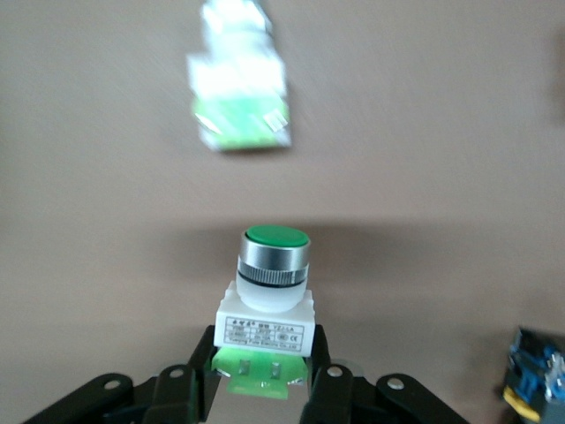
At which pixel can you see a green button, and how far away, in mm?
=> <268, 299>, 126mm
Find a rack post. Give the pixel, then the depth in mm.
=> The camera can't see the rack post from here.
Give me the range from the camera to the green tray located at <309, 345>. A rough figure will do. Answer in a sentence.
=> I'd need a view that shows the green tray, and this one doesn't.
